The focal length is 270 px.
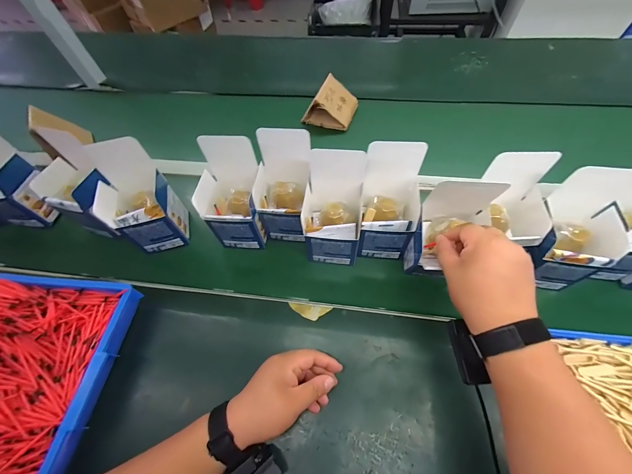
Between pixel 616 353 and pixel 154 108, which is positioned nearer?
pixel 616 353

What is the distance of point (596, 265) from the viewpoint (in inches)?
14.28

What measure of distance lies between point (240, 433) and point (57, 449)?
22.5 cm

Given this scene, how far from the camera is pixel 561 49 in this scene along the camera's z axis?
29.17 inches

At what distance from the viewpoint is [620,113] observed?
0.62 meters

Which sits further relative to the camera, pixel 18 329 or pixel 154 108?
pixel 154 108

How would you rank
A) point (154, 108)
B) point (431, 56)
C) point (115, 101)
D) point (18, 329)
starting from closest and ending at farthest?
point (18, 329)
point (431, 56)
point (115, 101)
point (154, 108)

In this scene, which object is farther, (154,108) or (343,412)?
(154,108)

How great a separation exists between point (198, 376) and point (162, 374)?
5.3cm

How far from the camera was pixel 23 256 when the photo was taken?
61.7 cm

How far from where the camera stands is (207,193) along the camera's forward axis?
0.45 metres

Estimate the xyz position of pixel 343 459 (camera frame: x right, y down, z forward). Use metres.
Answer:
(0.034, 0.279, 0.342)

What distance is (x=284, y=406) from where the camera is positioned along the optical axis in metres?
0.31

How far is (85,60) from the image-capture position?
80.6 centimetres

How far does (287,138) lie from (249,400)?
0.35 metres

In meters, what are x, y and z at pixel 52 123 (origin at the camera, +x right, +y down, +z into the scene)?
(-0.616, -0.267, 0.639)

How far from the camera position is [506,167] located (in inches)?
14.40

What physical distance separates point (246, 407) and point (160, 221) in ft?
1.02

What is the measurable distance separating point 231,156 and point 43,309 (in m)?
0.37

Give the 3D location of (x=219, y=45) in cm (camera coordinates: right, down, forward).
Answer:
(-29.9, -59.7, 84.8)

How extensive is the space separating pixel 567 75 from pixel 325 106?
2.025ft

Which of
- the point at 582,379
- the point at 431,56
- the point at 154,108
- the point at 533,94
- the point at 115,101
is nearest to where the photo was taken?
the point at 582,379

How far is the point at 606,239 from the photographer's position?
36.9cm
